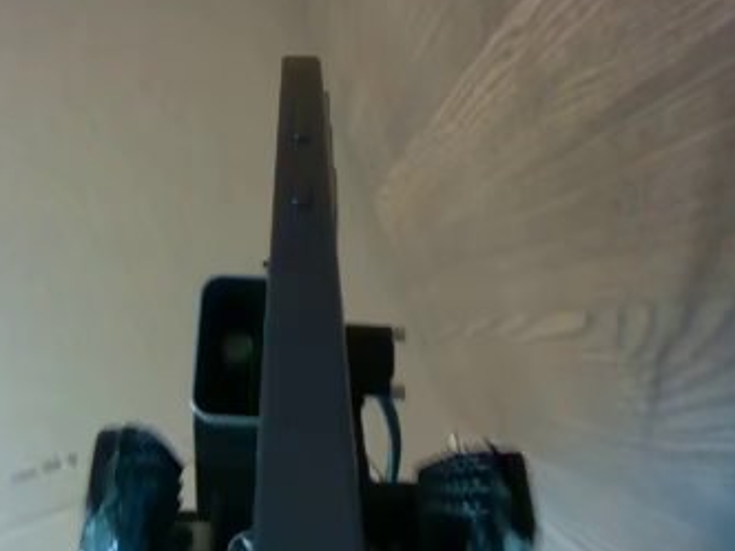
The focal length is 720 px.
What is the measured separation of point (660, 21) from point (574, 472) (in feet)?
1.12

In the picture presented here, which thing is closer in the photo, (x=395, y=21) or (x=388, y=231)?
(x=395, y=21)

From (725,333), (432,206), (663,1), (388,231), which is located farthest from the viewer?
(388,231)

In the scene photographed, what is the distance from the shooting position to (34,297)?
849 millimetres

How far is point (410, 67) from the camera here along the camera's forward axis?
0.55 meters

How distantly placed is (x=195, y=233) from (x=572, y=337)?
0.56 metres

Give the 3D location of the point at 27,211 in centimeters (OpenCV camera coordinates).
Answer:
(-41.5, -7.8, 85.9)

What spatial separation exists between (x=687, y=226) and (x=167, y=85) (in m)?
0.73

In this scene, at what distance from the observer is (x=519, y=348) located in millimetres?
538

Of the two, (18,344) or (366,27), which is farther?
(18,344)

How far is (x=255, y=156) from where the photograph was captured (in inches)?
35.00

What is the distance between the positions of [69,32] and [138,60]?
93 millimetres

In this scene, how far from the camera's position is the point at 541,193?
1.366ft

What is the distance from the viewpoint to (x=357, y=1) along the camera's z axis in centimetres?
62.7

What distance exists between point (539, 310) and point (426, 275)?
10.12 inches

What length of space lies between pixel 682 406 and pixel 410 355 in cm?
54.9

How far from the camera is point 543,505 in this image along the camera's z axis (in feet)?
2.06

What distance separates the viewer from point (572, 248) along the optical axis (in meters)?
0.40

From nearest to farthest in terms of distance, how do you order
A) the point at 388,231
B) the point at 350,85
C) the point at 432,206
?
1. the point at 432,206
2. the point at 350,85
3. the point at 388,231

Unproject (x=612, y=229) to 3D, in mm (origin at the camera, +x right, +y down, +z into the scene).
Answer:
(117, -22, 355)

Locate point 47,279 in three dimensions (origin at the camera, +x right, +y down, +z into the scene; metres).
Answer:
(-0.389, 0.005, 0.853)

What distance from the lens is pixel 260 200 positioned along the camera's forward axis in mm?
884

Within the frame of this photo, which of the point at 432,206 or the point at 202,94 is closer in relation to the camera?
the point at 432,206
